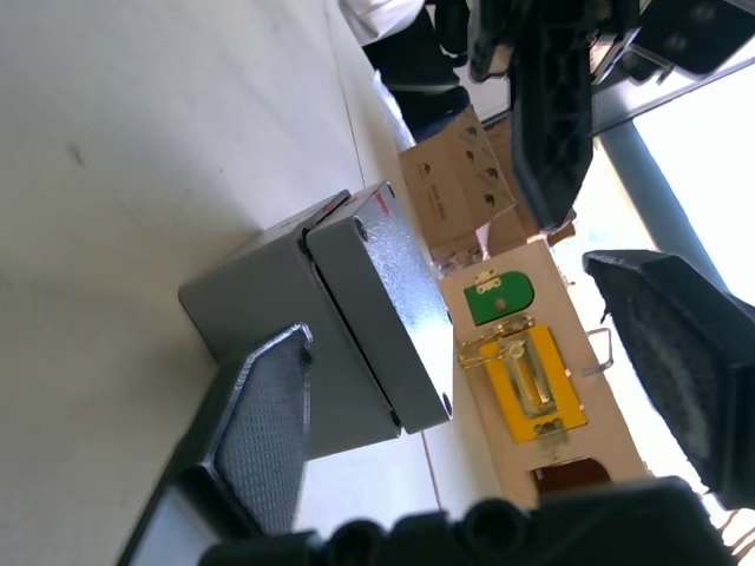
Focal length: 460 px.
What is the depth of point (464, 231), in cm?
51.7
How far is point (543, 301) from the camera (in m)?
0.43
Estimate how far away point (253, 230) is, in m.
0.16
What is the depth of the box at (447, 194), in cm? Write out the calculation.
True size ≈ 10.8 cm
Edges: (414, 208), (502, 172)
Size in the image = √((502 − 414)² + (208 − 172)²) = 95 px
Distance = focal length × true size / size in the image = 460 × 10.8 / 95 = 52.3 cm
